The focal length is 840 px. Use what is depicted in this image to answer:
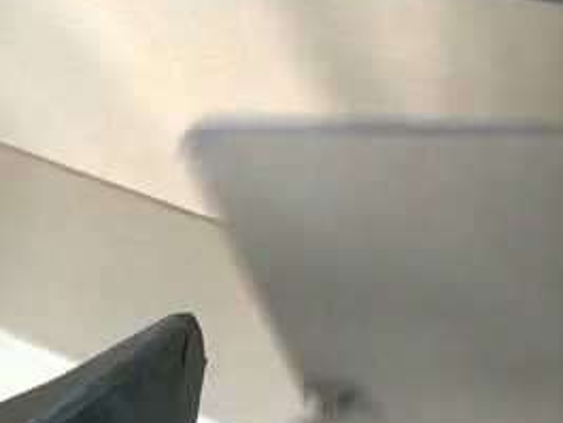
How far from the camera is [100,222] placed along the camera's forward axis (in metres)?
0.293

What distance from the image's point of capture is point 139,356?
12.7 centimetres

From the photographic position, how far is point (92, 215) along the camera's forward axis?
29.4 centimetres

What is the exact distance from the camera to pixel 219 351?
0.269 meters
